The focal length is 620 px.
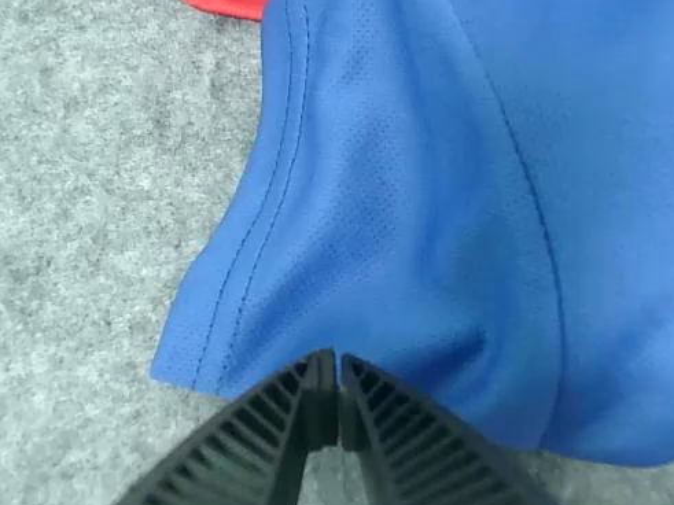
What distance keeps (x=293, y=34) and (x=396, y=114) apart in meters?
0.039

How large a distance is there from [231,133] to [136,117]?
0.027m

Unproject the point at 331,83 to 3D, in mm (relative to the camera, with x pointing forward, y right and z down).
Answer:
(146, -1, -40)

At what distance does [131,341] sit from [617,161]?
0.121 metres

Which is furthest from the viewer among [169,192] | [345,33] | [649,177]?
[169,192]

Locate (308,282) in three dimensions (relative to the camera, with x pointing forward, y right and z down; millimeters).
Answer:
(136, -6, 6)

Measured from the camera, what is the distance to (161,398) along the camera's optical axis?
0.155 metres

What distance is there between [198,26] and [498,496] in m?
0.156

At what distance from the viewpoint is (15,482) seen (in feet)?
0.494

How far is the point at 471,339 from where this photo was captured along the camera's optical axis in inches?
4.93

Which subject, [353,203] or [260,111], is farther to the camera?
[260,111]

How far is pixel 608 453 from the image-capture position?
0.127 metres

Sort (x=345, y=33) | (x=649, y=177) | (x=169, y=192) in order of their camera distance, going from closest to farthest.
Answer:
(x=649, y=177), (x=345, y=33), (x=169, y=192)

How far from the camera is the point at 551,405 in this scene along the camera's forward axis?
0.123 m

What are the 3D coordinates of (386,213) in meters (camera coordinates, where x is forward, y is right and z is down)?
(0.132, 0.011, -0.008)

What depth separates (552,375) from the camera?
12.3cm

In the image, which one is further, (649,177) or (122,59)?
(122,59)

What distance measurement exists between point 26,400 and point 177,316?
0.043 meters

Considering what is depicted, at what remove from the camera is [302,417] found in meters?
0.113

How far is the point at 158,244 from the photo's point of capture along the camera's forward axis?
0.167m

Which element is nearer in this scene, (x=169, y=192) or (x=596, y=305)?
(x=596, y=305)

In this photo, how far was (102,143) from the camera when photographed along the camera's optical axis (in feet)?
0.578

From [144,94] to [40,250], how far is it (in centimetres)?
5.2
